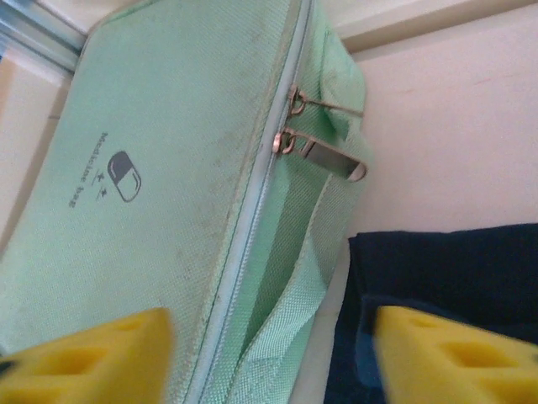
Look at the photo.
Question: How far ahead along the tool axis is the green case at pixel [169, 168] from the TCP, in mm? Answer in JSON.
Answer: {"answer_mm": 84}

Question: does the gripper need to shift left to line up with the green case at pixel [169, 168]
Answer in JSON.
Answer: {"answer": true}

